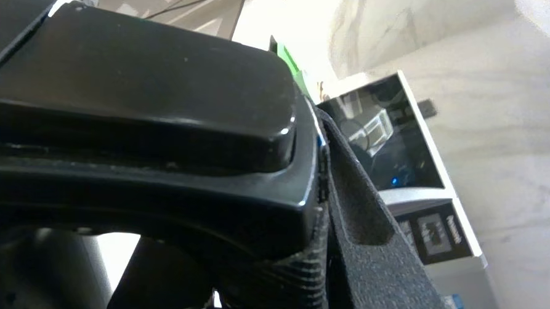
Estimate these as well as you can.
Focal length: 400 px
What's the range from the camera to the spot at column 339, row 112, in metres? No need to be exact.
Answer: 0.89
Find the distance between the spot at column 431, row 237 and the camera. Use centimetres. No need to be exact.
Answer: 58
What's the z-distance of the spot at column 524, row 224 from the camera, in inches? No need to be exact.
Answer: 36
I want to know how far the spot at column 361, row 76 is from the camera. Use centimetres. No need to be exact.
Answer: 156
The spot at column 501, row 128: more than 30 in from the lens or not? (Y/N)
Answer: Y
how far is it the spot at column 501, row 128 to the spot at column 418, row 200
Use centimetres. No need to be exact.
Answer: 67
